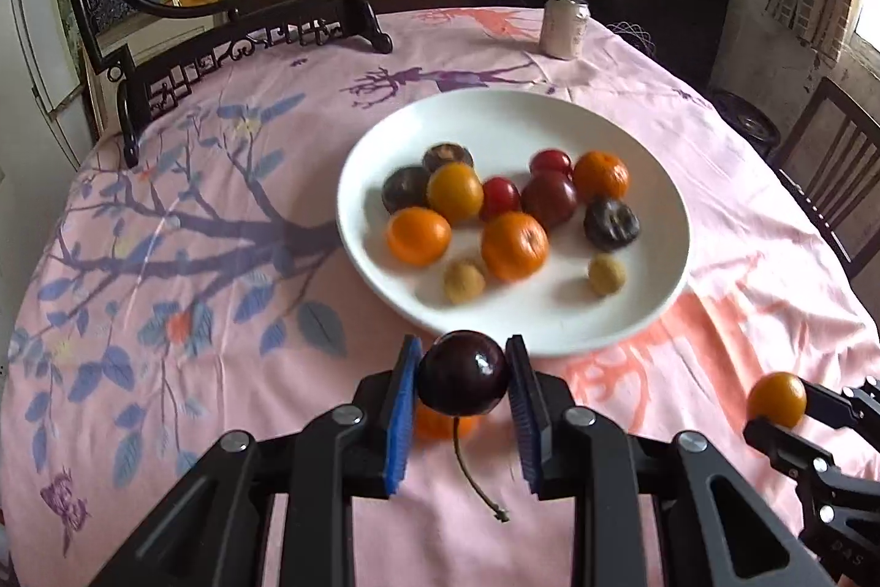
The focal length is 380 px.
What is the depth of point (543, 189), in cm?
24.4
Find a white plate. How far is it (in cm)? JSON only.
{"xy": [658, 191], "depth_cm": 27.1}
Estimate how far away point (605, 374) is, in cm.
20.5
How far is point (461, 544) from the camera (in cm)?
14.4
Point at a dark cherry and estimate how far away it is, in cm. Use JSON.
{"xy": [463, 372], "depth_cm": 10.4}
